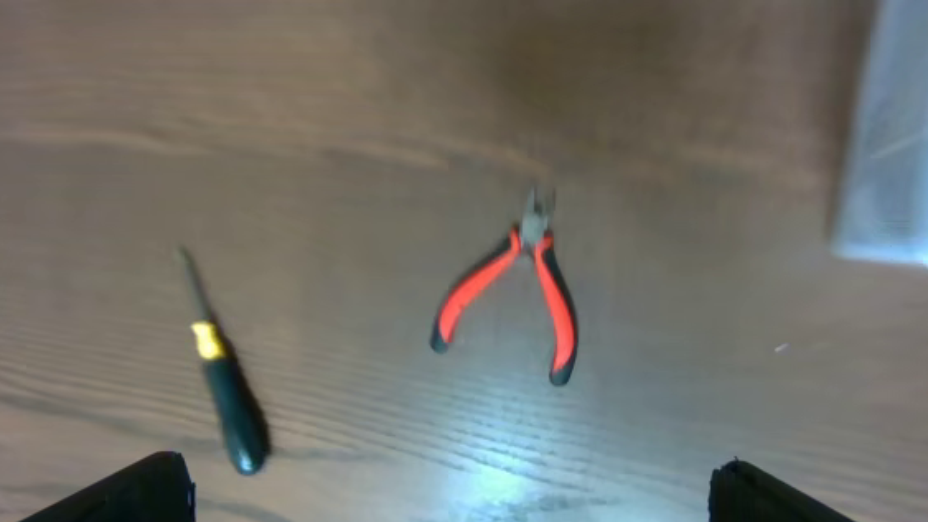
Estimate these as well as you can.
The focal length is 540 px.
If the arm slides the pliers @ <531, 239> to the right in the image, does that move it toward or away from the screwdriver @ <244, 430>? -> Away from.
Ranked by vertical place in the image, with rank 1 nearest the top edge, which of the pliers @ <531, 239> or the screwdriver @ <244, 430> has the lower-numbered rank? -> The pliers.
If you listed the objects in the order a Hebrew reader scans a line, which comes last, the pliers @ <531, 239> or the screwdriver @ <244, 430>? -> The screwdriver.
